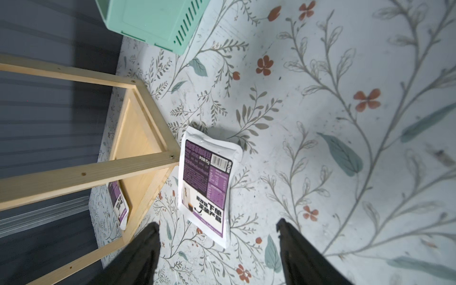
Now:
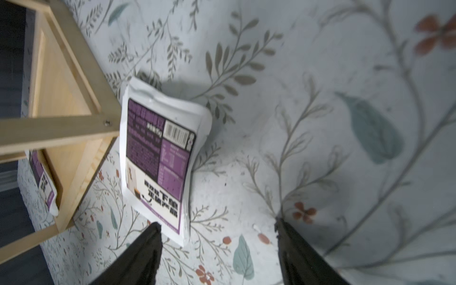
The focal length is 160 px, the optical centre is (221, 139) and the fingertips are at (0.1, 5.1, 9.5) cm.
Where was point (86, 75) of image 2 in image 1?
[157, 125]
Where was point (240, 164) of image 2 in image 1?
[263, 181]
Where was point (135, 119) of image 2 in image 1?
[190, 153]
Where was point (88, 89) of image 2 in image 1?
[159, 135]
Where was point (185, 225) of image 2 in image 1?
[226, 229]
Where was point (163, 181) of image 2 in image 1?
[210, 195]
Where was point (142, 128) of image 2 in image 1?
[195, 159]
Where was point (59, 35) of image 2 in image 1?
[140, 101]
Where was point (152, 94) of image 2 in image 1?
[202, 136]
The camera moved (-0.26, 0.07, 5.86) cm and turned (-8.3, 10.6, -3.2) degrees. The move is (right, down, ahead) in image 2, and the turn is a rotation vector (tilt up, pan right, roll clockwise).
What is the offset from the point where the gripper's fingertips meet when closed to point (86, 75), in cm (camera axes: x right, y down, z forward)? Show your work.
Same point in image 1: (157, 125)
Lens distortion: small
Corrected for the turn = (157, 125) rotated by (8.3, -10.6, 3.2) degrees = (119, 93)
Shift in x = 119 - 86 = 33 px
Pixels from centre = 119 - 221 = -102 px
Depth = (focal length * move right - pixels from centre * move ahead) / shift = (160 * (-0.26) - (-102) * 5.86) / 33 = (-41.6 - (-597.72)) / 33 = 556.12 / 33 = 16.9 cm
Right of the camera: about -14.3 cm
Down from the camera: about -6.3 cm
From the fingertips = (right, down, depth) - fingertips = (-14.3, -6.3, 16.9) - (0.1, 5.1, 9.5) = (-14.4, -11.4, 7.4) cm
Between the fingers? no
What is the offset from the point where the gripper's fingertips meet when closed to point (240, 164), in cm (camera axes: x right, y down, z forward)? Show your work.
Same point in image 1: (263, 181)
Lens distortion: small, but non-square pixels can throw off triangulation
Estimated depth: about 10.8 cm
Right of the camera = (x - centre x) * depth / focal length = (240 - 221) * 10.8 / 160 = 1.3 cm
Down from the camera = (y - centre y) * depth / focal length = (164 - 139) * 10.8 / 160 = 1.7 cm
From the fingertips = (right, down, depth) - fingertips = (1.3, 1.7, 10.8) - (0.1, 5.1, 9.5) = (1.2, -3.4, 1.3) cm
Between the fingers? no
